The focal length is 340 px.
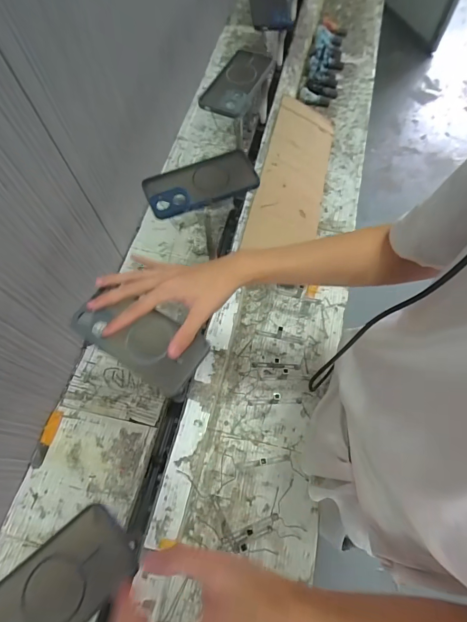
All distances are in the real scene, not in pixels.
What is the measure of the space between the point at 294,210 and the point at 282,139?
0.699 ft

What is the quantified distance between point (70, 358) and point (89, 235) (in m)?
0.236

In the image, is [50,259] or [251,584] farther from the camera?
[50,259]

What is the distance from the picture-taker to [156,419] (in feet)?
2.049

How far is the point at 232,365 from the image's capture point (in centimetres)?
75.2

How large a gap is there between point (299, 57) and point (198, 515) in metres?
1.348

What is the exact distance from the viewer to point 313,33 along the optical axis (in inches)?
48.77

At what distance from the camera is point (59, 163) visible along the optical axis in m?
0.538

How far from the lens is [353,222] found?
2.987 feet

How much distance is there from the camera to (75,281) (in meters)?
0.631

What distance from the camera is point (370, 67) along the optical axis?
121.0cm

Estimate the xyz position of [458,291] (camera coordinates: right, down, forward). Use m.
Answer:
(0.171, -0.015, 0.255)

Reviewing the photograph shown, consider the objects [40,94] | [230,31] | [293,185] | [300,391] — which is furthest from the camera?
[230,31]

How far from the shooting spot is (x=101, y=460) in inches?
23.65

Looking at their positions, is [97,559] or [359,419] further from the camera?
[359,419]

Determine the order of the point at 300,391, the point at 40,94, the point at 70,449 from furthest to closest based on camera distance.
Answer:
1. the point at 300,391
2. the point at 70,449
3. the point at 40,94

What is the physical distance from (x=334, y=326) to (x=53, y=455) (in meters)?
0.616

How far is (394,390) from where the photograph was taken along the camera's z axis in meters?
0.336

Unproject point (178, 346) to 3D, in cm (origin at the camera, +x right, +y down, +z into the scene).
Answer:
(-6.1, 4.0, 38.7)

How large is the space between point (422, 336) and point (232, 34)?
1.344 metres

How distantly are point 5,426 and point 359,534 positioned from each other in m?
0.529

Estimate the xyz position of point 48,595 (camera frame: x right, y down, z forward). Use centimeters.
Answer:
(-16.1, 24.8, 30.2)

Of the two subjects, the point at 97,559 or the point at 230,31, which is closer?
the point at 97,559
